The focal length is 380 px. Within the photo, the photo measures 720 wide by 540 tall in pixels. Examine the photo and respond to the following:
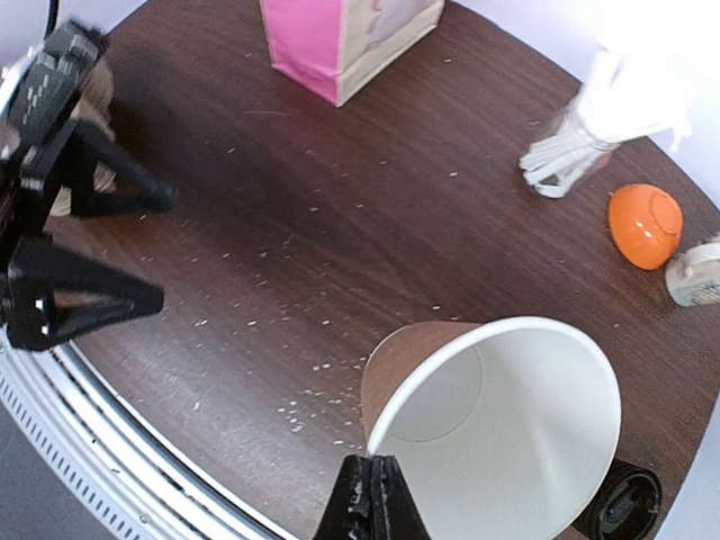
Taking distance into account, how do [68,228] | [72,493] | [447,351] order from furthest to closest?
[68,228], [72,493], [447,351]

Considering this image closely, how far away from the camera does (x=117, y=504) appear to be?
0.295 meters

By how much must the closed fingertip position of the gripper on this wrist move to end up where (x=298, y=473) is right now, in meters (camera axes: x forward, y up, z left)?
(0.234, -0.143, 0.066)

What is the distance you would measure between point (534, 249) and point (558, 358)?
0.996 feet

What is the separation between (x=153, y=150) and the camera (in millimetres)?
397

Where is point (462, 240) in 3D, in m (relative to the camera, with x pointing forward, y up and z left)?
(0.394, 0.028, -0.103)

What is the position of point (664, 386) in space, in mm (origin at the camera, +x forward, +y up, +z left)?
(369, -153, -384)

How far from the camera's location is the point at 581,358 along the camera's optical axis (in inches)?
4.29

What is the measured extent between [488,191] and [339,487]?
39.0 centimetres

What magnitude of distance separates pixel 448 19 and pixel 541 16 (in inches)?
5.61

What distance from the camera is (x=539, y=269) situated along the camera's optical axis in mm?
393

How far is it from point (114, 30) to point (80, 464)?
0.628 m

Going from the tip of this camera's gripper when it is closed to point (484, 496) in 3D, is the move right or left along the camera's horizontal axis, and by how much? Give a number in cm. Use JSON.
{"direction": "right", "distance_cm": 4.5}

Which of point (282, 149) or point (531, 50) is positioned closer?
point (282, 149)

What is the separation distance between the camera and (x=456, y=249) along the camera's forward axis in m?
0.391

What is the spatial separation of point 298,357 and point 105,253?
252 mm

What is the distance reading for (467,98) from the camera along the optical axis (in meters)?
0.441

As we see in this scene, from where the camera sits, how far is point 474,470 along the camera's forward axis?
0.469 ft

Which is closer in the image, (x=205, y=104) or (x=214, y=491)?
(x=214, y=491)

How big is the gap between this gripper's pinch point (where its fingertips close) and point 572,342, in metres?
0.072

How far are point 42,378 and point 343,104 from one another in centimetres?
48.8

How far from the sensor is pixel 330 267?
1.237ft

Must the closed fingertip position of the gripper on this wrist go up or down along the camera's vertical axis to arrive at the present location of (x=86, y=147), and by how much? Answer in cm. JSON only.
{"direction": "up", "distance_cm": 12.6}

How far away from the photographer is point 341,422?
34.2cm

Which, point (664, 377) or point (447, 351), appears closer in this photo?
point (447, 351)

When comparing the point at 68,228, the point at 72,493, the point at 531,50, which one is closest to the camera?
the point at 72,493

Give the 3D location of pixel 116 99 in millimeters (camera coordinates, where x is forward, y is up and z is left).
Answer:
(412, 230, 341)
